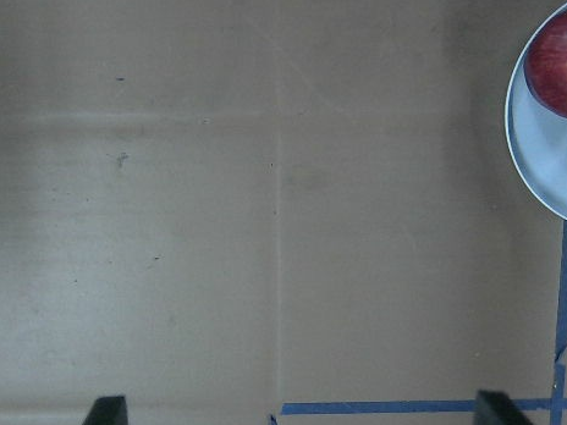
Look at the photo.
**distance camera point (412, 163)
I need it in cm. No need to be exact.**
Somewhere near 44 cm.

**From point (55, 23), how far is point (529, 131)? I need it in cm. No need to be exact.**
Around 36 cm, point to point.

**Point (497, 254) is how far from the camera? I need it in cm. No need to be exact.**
That's 46 cm.

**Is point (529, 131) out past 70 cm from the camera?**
nope

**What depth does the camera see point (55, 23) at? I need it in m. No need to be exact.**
Looks like 0.41 m.

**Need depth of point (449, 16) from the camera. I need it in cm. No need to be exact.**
Roughly 42 cm from the viewpoint.

